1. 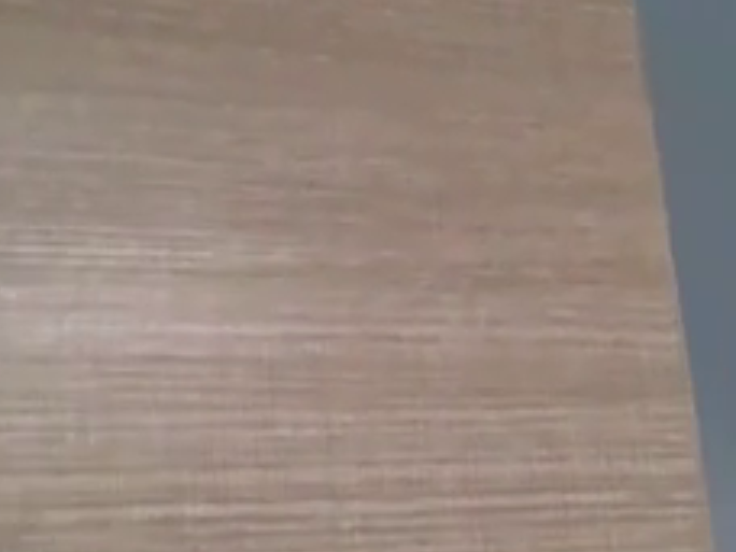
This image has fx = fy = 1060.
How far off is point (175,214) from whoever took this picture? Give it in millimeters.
290
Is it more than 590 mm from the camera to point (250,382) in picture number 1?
No
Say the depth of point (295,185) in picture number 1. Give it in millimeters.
304
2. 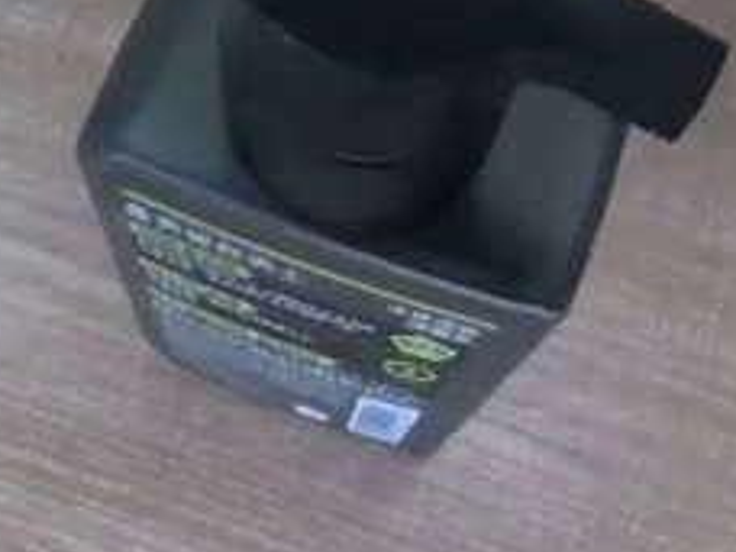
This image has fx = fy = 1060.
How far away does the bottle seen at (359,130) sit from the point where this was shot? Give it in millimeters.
97
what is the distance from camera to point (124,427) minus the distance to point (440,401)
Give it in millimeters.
39
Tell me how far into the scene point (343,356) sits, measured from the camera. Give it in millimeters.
153
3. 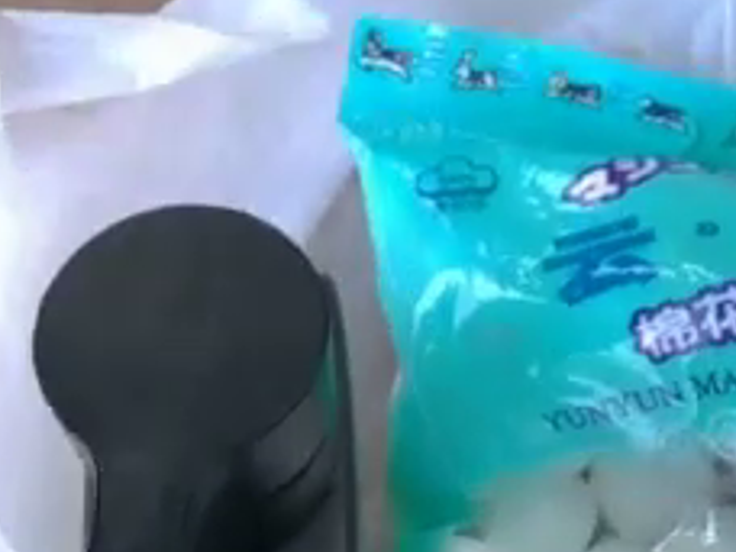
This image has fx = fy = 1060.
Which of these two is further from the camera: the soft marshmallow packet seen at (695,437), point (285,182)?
point (285,182)
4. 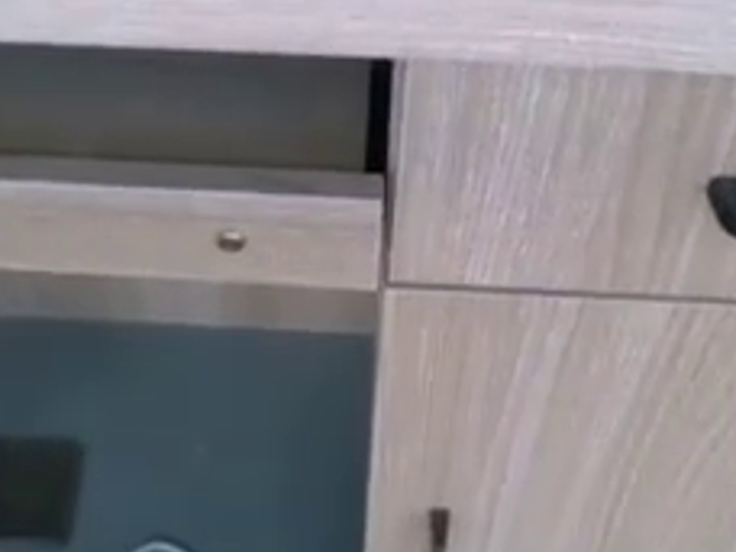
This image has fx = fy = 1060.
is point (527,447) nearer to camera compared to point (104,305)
Yes
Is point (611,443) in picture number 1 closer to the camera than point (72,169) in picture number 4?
Yes
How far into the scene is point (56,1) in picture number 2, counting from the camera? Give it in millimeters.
231
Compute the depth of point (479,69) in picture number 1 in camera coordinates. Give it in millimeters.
337
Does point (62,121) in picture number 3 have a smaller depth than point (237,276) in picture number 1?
Yes
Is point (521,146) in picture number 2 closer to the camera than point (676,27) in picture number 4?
Yes
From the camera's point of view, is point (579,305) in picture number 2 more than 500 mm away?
No
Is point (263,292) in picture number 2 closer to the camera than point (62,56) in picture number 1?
Yes
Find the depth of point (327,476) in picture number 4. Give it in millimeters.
1029
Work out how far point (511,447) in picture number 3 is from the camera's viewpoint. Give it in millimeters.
185
